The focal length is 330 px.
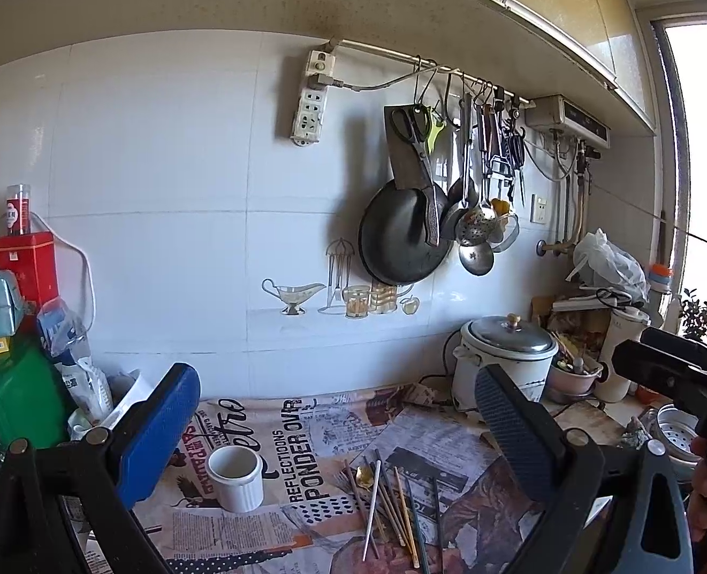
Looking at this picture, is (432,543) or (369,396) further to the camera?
(369,396)

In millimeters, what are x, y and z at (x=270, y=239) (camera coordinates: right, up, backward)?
(-164, 93, -631)

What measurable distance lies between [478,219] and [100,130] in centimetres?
82.8

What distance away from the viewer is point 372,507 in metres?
0.47

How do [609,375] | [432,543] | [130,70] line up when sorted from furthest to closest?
[609,375] → [130,70] → [432,543]

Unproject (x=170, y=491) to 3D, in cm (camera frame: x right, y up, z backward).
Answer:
(-31.6, -37.0, -43.2)

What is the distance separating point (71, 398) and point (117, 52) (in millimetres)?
684

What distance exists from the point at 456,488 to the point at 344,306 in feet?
1.50

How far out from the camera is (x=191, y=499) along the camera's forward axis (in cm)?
43.0

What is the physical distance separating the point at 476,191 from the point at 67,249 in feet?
2.91

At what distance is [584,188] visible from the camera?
0.82 m

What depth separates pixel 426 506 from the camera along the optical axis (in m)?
0.48

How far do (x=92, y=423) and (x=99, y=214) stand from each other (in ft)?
1.29

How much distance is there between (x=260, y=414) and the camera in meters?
0.69

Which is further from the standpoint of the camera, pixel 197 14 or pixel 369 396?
pixel 369 396

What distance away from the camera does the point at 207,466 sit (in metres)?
0.42

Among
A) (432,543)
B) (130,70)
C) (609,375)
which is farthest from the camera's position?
(609,375)

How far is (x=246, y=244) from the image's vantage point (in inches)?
24.28

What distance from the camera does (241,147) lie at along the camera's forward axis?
564 mm

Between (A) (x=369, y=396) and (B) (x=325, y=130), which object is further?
(A) (x=369, y=396)

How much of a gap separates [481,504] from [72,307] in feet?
2.92

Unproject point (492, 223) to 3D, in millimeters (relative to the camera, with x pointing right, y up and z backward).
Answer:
(327, 145, -713)

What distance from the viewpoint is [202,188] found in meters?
0.56
